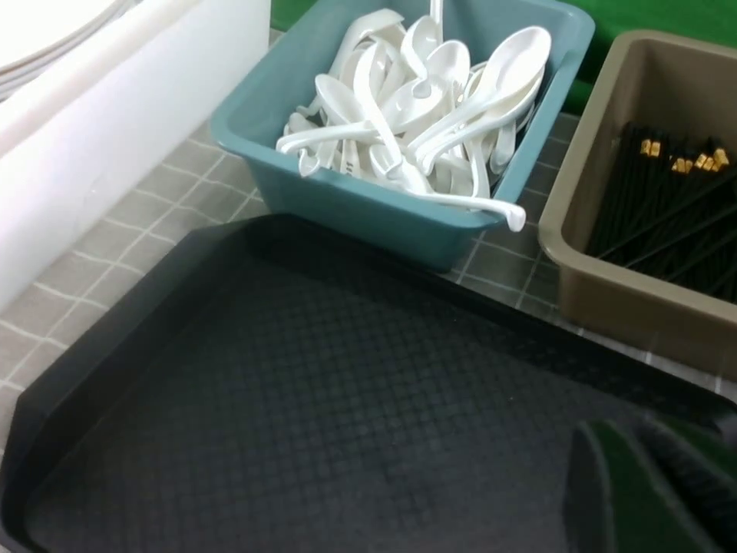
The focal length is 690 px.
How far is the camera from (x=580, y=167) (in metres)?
0.50

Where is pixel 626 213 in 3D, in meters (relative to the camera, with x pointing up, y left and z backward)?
(0.052, -0.213, -0.577)

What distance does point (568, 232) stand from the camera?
48.7 cm

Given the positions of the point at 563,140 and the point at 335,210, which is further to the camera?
the point at 563,140

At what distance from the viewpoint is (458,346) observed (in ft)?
1.64

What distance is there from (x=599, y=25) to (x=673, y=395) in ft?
1.17

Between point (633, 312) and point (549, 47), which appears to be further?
point (549, 47)

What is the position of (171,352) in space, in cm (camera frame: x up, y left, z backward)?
(-5.4, 13.9, -49.3)

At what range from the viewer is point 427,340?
502mm

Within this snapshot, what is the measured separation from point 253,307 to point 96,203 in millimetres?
158

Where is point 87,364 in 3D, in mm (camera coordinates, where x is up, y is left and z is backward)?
(-57, 182, -455)

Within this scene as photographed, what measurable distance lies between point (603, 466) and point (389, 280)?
1.457 feet

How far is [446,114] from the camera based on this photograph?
1.876 ft

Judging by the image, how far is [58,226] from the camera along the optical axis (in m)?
0.53

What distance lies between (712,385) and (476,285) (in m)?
0.18

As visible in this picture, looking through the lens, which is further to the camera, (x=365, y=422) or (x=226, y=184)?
(x=226, y=184)

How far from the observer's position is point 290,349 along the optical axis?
495 millimetres

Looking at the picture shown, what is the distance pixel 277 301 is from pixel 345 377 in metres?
0.09

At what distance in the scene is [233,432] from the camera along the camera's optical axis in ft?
1.48

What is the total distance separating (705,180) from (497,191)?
0.23m

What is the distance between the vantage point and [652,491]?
0.09 m
